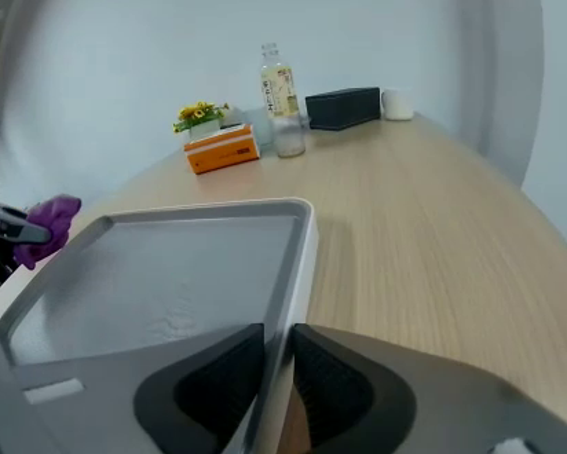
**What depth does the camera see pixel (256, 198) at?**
about 292 mm

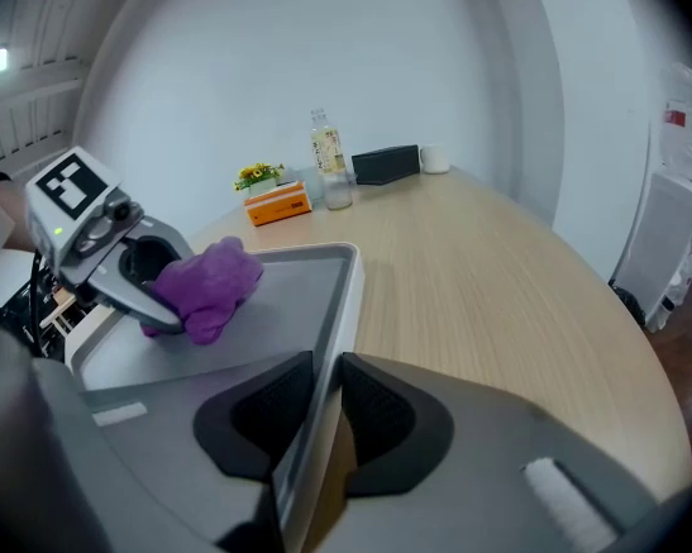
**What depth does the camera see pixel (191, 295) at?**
about 127 mm

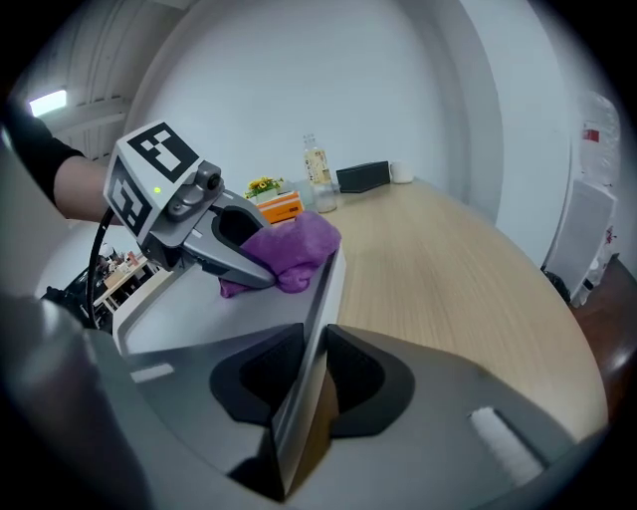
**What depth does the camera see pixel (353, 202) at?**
about 448 mm

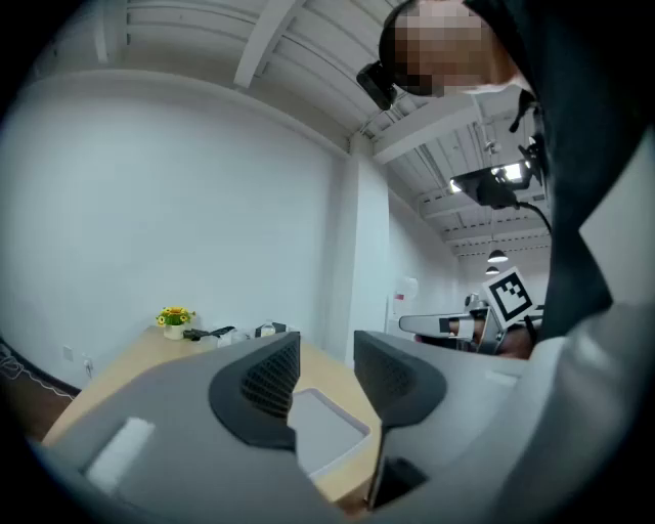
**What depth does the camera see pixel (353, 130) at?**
about 1608 mm

